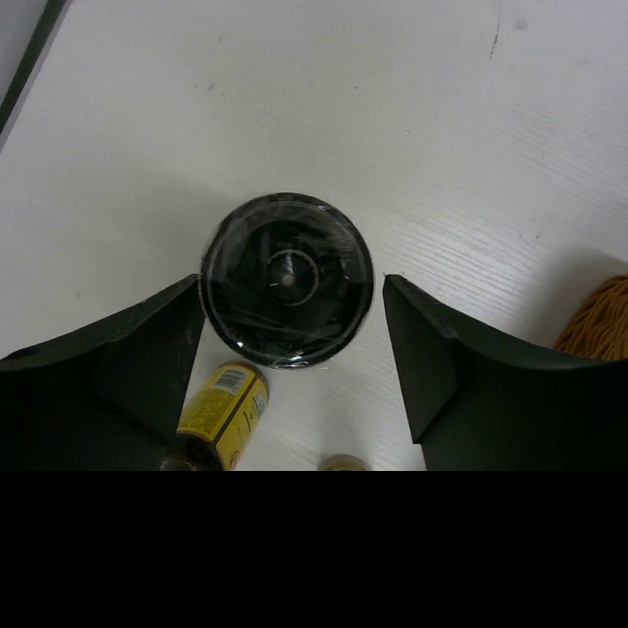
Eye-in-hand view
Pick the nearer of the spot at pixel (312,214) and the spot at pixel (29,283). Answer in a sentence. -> The spot at pixel (312,214) is in front.
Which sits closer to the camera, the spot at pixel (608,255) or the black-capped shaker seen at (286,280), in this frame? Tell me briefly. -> Looks like the black-capped shaker seen at (286,280).
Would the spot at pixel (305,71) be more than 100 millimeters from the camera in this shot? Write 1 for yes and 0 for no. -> 1
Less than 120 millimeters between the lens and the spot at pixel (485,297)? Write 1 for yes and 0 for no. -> 0
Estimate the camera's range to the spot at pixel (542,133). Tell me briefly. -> About 258 millimeters.
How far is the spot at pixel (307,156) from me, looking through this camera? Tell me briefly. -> About 267 millimeters from the camera.
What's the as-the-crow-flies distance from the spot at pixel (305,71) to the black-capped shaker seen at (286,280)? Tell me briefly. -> Around 189 millimeters.
